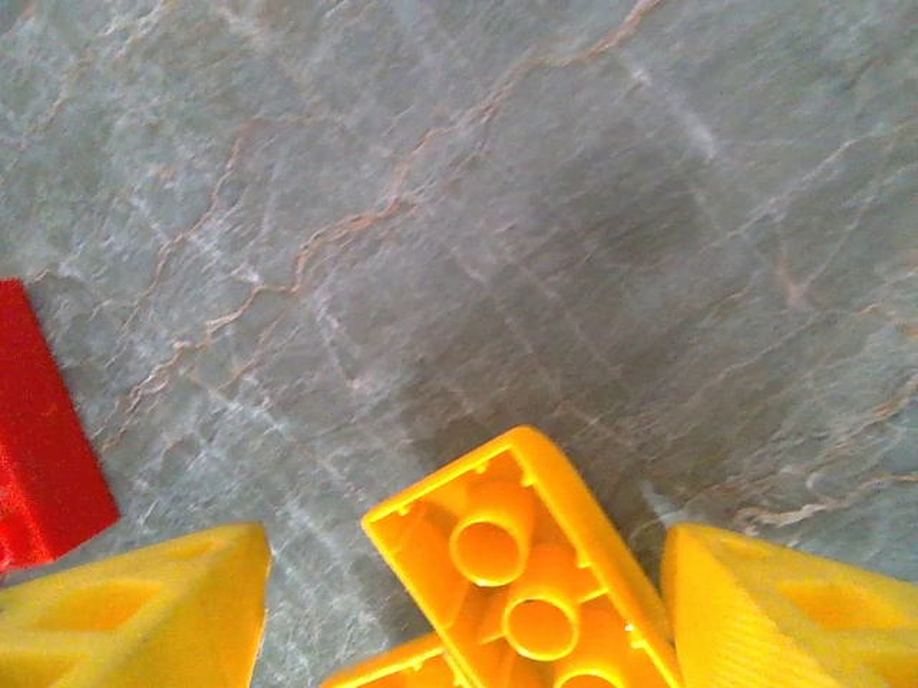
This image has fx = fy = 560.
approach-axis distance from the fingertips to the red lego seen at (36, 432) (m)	0.035
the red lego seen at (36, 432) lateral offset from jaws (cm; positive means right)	-9.7
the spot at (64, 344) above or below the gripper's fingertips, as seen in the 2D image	above
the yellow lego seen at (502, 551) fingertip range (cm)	0.6
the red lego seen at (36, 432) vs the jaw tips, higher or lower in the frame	higher
